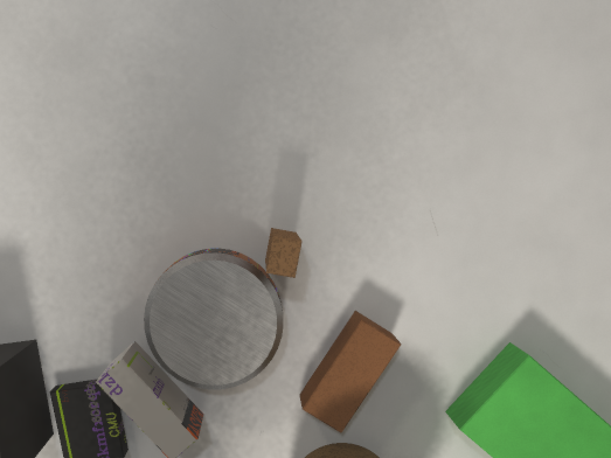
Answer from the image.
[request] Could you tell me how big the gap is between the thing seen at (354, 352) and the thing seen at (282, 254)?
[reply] 52 mm
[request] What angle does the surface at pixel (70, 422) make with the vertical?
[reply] 90 degrees
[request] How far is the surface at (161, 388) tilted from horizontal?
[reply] 90 degrees
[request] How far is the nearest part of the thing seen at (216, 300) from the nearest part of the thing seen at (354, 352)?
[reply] 33 mm
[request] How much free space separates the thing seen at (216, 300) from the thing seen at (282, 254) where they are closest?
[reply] 4 mm
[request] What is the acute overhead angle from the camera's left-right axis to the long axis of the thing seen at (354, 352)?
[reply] 57 degrees
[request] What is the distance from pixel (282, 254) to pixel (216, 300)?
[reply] 57 mm
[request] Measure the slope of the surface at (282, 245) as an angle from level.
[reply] 1 degree
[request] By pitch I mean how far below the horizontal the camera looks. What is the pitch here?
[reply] 84 degrees
